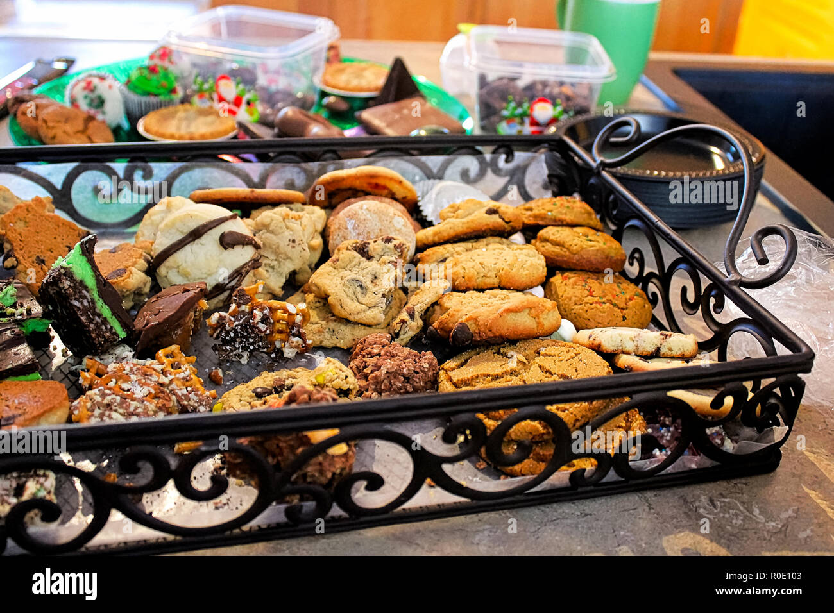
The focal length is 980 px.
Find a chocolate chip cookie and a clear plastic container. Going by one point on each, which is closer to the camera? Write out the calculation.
Chocolate chip cookie: pixel (285, 383), depth ≈ 44.1 cm
Clear plastic container: pixel (253, 52), depth ≈ 67.3 cm
Comparison: 44.1 < 67.3
Answer: chocolate chip cookie
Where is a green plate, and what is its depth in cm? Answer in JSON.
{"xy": [132, 134], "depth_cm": 66.7}
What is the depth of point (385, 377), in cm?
44.2
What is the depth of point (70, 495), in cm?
40.7
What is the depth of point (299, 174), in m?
0.54
